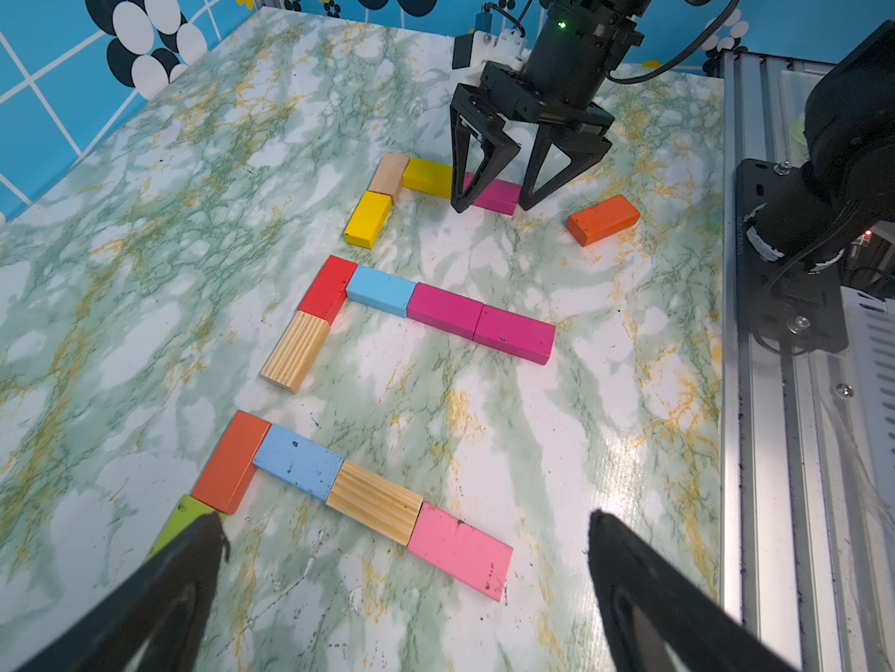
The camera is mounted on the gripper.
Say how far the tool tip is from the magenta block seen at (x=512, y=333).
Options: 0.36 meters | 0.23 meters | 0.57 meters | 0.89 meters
0.23 meters
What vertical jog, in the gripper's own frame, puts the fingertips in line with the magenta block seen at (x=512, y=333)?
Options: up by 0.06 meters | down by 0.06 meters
down by 0.06 meters
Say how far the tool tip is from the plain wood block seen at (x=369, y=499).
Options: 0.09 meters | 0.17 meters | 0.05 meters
0.17 meters
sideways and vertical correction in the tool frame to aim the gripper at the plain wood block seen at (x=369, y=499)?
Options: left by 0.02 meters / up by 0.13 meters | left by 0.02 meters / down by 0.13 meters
left by 0.02 meters / down by 0.13 meters
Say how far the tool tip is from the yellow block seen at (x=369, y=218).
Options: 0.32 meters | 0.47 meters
0.32 meters
